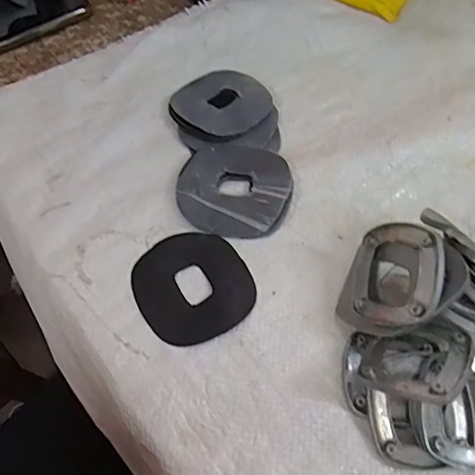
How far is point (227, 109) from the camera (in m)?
0.405
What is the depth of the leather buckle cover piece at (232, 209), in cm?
36.1
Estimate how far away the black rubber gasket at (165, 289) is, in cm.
32.2
